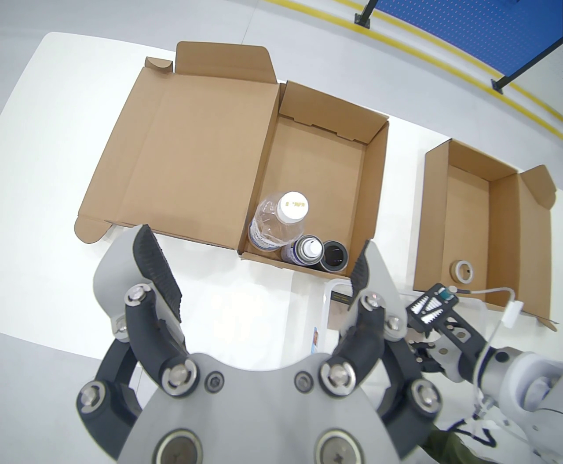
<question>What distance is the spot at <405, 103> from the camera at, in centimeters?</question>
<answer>about 153.5 cm</answer>
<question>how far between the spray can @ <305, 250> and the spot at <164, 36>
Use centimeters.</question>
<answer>about 177.1 cm</answer>
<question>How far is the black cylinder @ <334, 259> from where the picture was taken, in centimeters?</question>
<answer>about 33.4 cm</answer>
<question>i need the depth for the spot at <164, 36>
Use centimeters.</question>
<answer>about 126.5 cm</answer>
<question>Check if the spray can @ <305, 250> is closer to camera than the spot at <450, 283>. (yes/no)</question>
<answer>yes</answer>
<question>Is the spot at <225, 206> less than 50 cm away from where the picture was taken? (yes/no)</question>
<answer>yes</answer>
